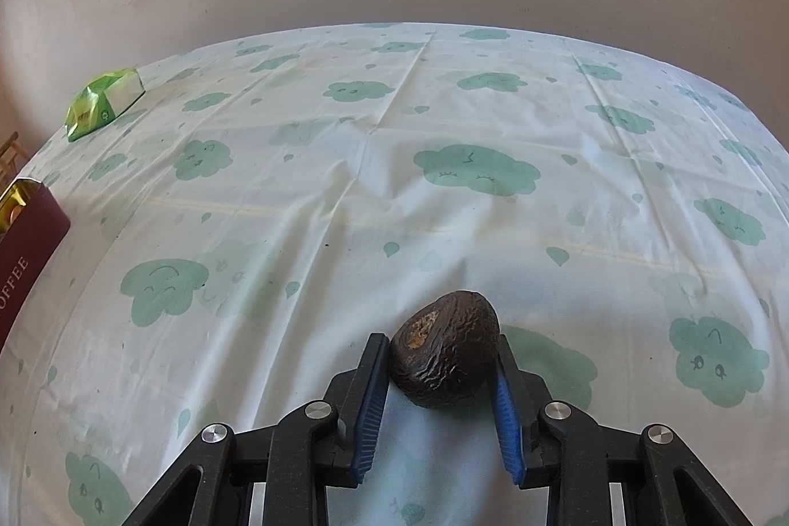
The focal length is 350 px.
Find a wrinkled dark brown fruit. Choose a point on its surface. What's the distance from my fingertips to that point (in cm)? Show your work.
Where the fingertips would meet: at (438, 349), depth ≈ 12.9 cm
Wrinkled dark brown fruit: at (445, 351), depth ≈ 9.9 cm
Ahead = object depth - fingertip depth = 9.9 - 12.9 = -3.0 cm
Right of the fingertips ≈ 0.2 cm
Down from the fingertips ≈ -0.8 cm
Distance = sqrt(ahead^2 + right^2 + down^2) = sqrt((-3.0)^2 + 0.2^2 + (-0.8)^2) = 3.1 cm
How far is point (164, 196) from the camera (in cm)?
19.4
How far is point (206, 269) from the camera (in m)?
0.15
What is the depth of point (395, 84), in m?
0.28
